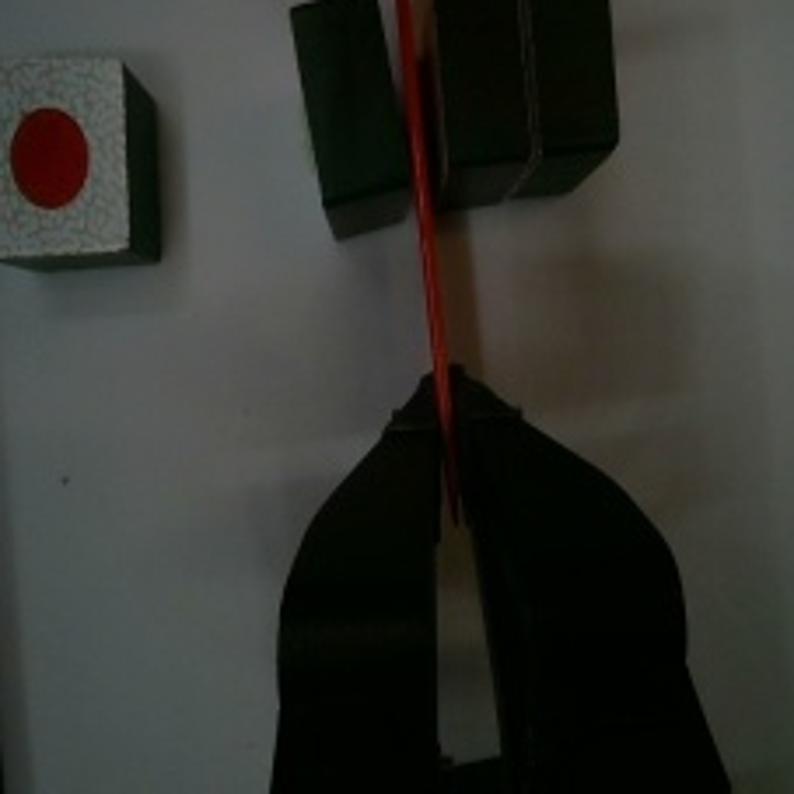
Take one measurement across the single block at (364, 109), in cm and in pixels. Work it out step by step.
Real span ≈ 1.9 cm
Edges: (311, 120), (397, 104)
Span in pixels = √((397 − 311)² + (120 − 104)²) = 87 px
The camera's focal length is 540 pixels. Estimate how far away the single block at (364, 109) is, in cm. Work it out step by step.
Distance from the camera = focal length × real span ÷ span in pixels = 540 × 1.9 ÷ 87 = 11.8 cm
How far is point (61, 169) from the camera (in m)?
0.129
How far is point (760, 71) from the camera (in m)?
0.153
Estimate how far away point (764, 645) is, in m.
0.166
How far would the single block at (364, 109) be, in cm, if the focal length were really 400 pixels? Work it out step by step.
Distance from the camera = focal length × real span ÷ span in pixels = 400 × 1.9 ÷ 87 = 8.7 cm
